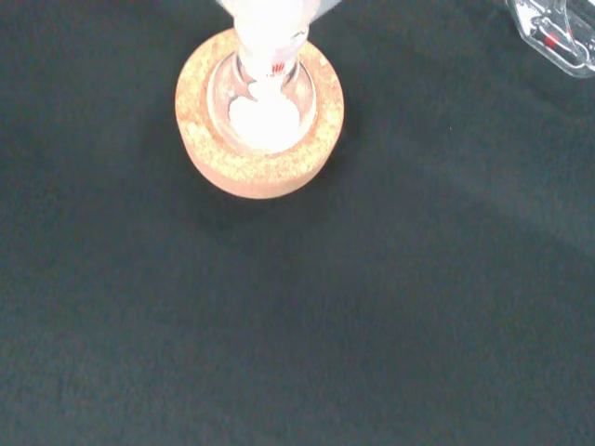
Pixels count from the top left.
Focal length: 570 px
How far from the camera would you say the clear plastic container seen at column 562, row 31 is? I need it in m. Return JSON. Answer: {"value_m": 0.311}
